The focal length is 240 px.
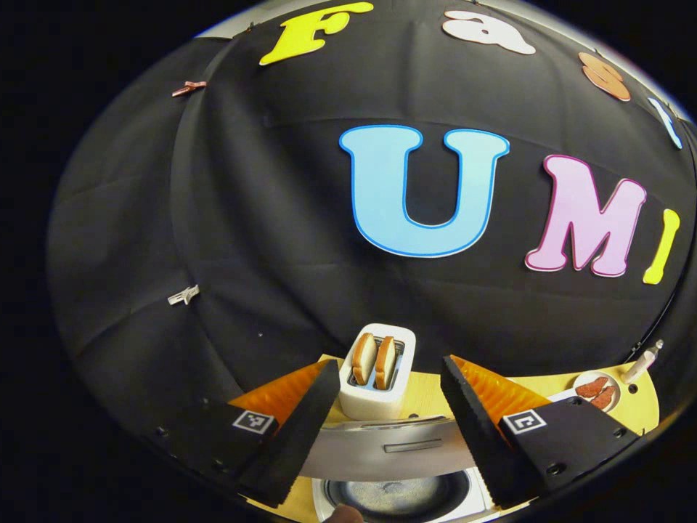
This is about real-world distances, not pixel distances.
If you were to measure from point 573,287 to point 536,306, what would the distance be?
11.3 centimetres

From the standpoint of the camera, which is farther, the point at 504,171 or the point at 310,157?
the point at 310,157

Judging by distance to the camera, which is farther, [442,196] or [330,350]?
[330,350]

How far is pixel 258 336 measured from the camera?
0.649 m

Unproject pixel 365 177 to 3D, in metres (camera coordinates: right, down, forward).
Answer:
(0.029, -0.192, 0.440)

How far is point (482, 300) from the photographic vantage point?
446mm

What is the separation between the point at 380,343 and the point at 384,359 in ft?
0.228

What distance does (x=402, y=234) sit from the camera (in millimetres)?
455

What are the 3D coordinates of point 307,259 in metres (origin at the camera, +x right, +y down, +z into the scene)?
(-0.094, -0.005, 0.525)

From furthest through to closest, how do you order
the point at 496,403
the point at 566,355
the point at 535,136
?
1. the point at 566,355
2. the point at 535,136
3. the point at 496,403

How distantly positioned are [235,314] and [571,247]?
2.984 feet

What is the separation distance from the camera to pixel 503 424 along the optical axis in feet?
0.178

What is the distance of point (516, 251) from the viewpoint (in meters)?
0.388

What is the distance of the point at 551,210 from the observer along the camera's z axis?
1.086 ft

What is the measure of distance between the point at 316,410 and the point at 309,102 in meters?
0.587

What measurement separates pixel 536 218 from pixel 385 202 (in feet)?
1.050

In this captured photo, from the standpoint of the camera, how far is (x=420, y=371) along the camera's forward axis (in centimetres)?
56.2

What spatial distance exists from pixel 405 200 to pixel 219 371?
2.794 ft

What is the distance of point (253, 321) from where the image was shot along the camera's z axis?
24.83 inches

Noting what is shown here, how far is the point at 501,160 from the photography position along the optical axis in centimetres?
34.2

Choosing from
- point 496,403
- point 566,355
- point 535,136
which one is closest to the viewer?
point 496,403

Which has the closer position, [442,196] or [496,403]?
[496,403]

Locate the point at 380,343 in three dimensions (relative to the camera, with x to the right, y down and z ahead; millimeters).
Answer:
(59, 187, 437)
